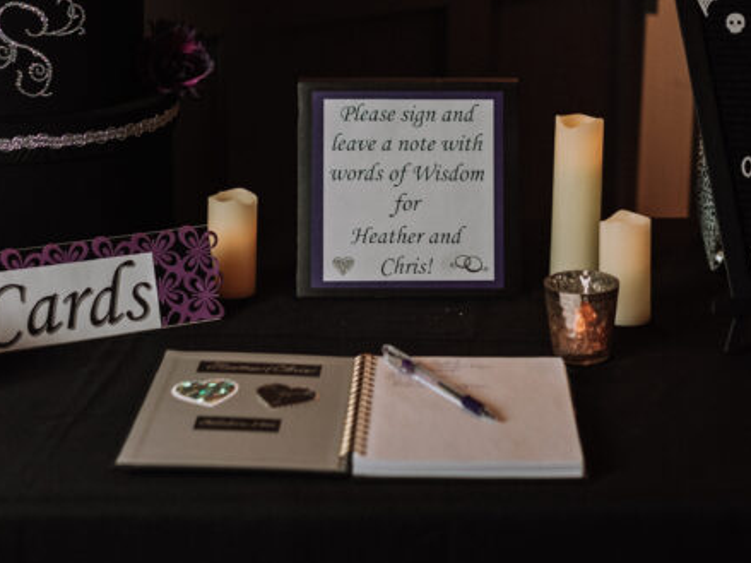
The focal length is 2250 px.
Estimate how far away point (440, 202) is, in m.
2.204
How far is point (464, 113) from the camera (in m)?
2.197
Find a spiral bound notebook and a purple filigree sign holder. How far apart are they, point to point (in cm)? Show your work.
Spiral bound notebook: at (354, 414), depth ≈ 194.6 cm
Purple filigree sign holder: at (74, 290), depth ≈ 210.8 cm
Offset in the image plane ≈ 28.9 cm
Depth offset = 210.8 - 194.6 = 16.2 cm
Total distance = sqrt(offset in the image plane^2 + depth offset^2) = sqrt(28.9^2 + 16.2^2) = 33.1 cm
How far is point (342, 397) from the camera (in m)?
1.978
